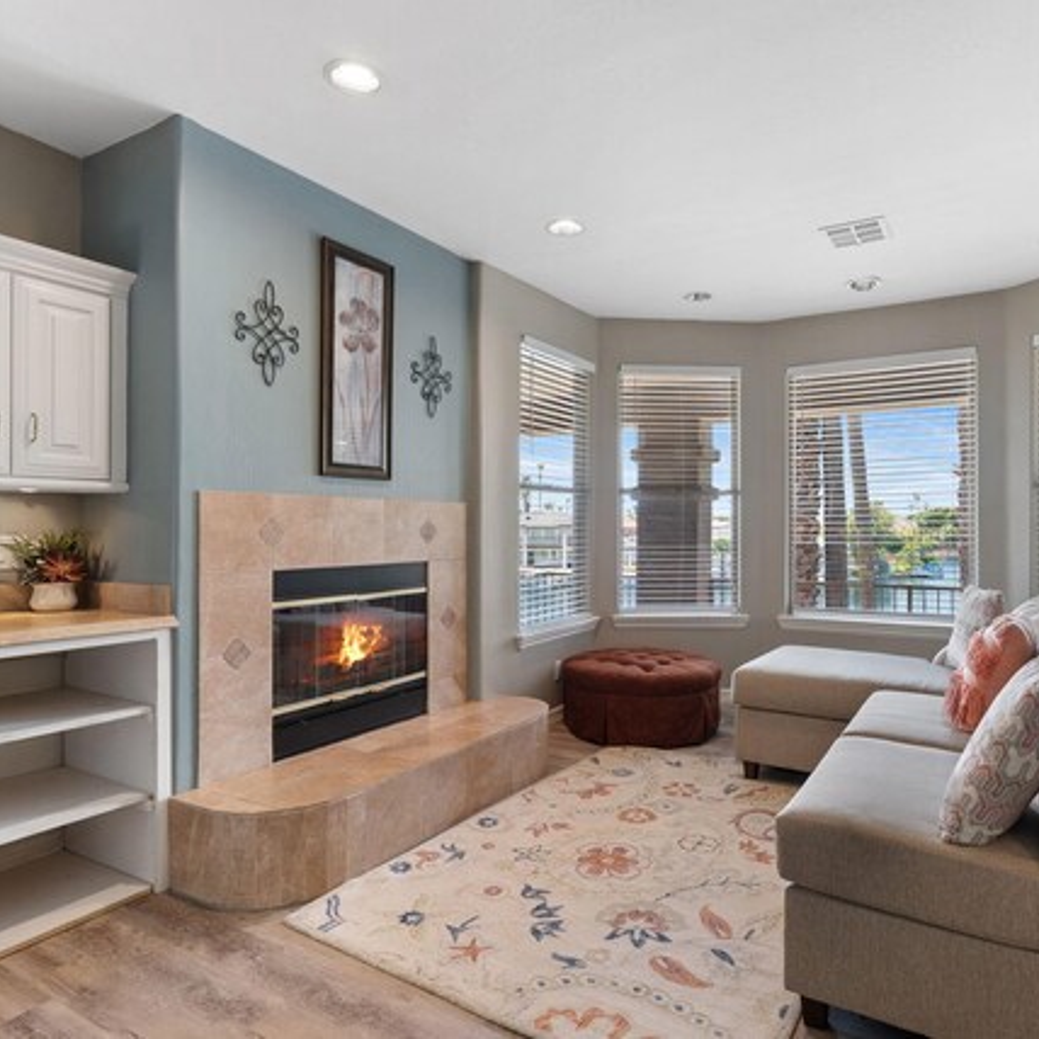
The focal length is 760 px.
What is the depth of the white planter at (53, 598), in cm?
268.8
